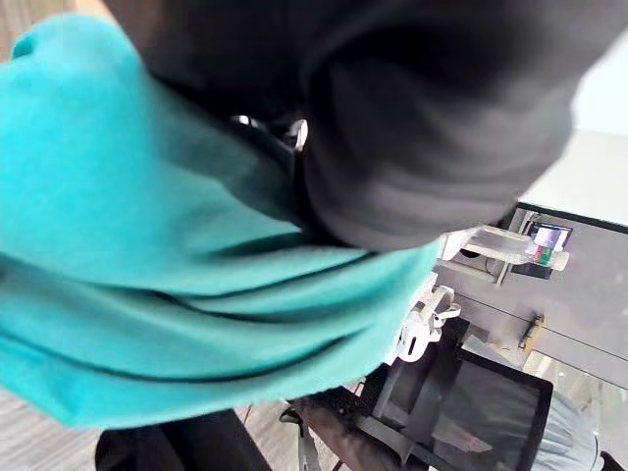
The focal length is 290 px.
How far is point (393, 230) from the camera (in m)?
0.067
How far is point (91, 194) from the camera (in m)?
0.069
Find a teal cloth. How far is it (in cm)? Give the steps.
Pixel: (171, 291)
Edge pixels: (52, 415), (241, 139)
Size in pixels = √((241 - 52)² + (415 - 139)²) = 335 px
Real size ≈ 9.1 cm
Depth = focal length · real size / size in pixels = 290 · 9.1 / 335 = 7.9 cm
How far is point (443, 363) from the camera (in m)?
1.036
